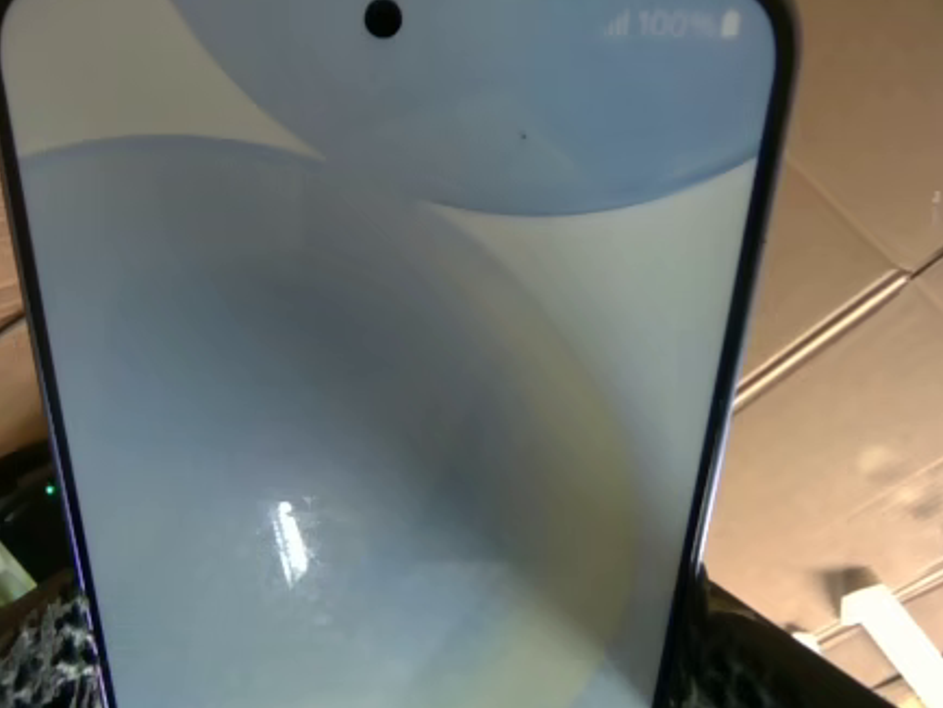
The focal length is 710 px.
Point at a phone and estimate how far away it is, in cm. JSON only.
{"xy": [387, 183], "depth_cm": 6.6}
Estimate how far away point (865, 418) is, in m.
0.806
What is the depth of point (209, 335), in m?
0.071
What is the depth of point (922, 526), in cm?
81.4
